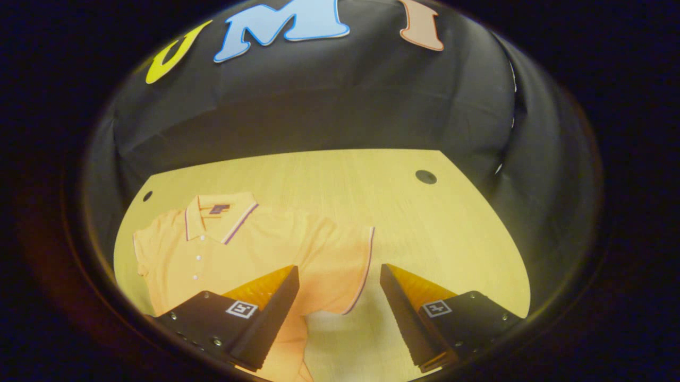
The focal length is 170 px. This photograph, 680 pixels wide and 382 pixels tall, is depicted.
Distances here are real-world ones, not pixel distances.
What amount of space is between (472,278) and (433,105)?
0.490m

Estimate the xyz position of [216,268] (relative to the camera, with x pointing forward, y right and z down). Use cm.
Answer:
(18.7, -19.2, 12.9)

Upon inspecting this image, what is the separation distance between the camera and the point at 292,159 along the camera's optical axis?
439 millimetres

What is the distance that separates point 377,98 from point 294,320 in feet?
1.731

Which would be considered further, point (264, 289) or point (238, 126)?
point (238, 126)

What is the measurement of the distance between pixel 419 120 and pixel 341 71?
0.884 ft

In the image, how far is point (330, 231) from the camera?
26.2cm

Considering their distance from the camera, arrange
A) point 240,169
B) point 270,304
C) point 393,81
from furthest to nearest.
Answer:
point 240,169
point 393,81
point 270,304

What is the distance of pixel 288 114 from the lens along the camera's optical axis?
37.8 cm

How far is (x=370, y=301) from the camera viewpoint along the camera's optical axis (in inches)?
6.76

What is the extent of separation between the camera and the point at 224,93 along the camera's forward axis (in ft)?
0.928

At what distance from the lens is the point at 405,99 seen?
14.51 inches

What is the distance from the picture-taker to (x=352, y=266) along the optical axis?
0.702 feet

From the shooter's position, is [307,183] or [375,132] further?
[375,132]

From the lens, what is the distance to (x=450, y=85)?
0.317 meters

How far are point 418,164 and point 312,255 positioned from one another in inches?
14.61

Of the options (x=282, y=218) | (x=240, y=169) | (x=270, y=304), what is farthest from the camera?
(x=240, y=169)

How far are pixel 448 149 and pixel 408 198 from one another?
1.095 ft

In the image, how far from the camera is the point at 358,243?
24.4cm

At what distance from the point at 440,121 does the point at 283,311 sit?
1.944 ft

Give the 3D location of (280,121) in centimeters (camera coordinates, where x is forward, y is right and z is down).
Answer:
(38.7, -15.7, -21.9)

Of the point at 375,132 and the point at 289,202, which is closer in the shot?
the point at 289,202

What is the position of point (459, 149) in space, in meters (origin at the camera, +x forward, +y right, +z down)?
(0.460, 0.406, -0.178)
